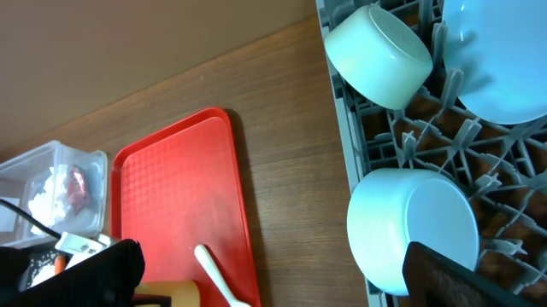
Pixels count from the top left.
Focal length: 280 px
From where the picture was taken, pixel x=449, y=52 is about 296 mm away.
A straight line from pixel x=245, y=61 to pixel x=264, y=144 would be 165 mm long.
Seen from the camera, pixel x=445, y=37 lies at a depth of 279 mm.
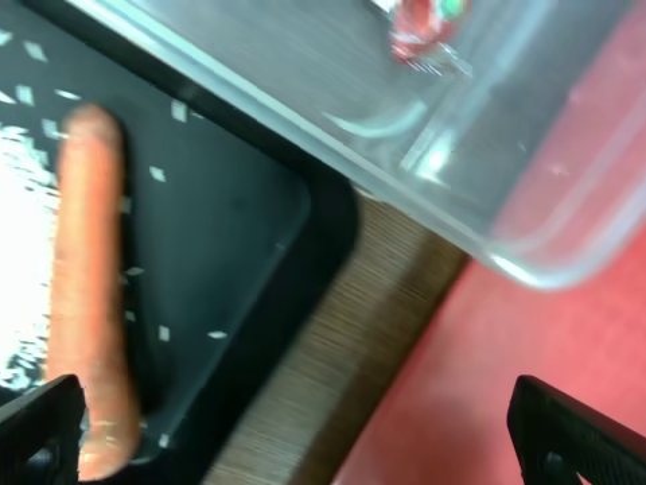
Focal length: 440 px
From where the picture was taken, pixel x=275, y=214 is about 191 mm away.
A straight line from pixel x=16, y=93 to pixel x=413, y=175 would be 162 mm long.
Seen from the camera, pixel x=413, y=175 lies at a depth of 201 mm.
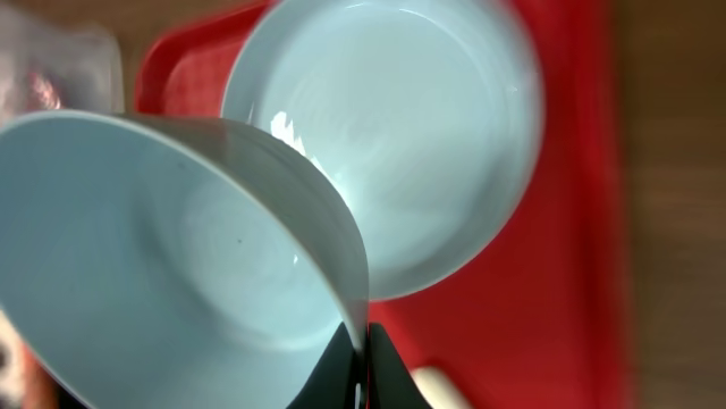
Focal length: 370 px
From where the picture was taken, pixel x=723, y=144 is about 155 mm away.
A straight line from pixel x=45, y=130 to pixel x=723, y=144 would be 244 mm long.
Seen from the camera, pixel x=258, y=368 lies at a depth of 137 mm.
